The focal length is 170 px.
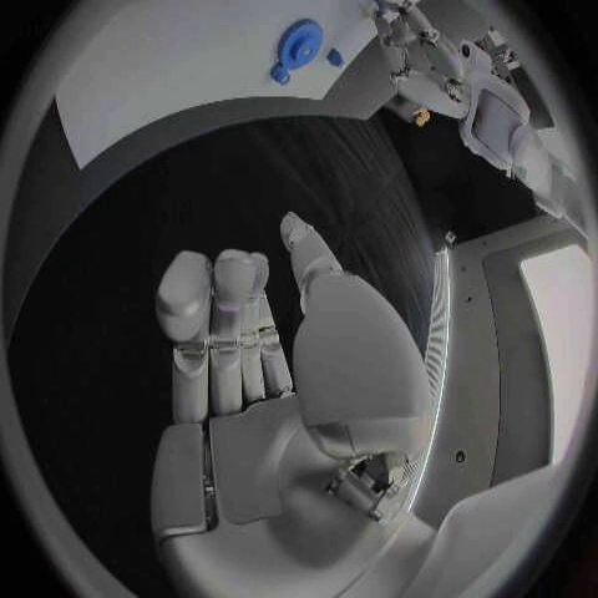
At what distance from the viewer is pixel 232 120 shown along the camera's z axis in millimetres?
190

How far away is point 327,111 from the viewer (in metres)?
0.330

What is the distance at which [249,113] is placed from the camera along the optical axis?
201mm

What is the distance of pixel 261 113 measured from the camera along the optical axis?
217 millimetres
